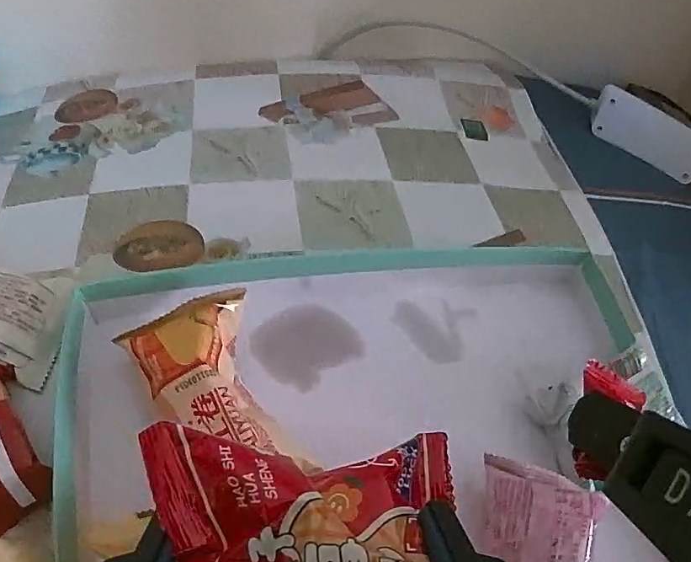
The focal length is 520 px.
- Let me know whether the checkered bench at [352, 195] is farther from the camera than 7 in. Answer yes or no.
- yes
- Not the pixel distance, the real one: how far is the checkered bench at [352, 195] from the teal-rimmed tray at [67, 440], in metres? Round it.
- ~0.22 m
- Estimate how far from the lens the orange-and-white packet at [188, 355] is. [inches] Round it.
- ~8 in
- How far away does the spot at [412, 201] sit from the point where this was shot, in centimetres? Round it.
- ~34 cm
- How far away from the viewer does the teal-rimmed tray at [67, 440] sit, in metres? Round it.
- ~0.19 m
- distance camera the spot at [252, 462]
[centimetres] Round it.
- ~10 cm
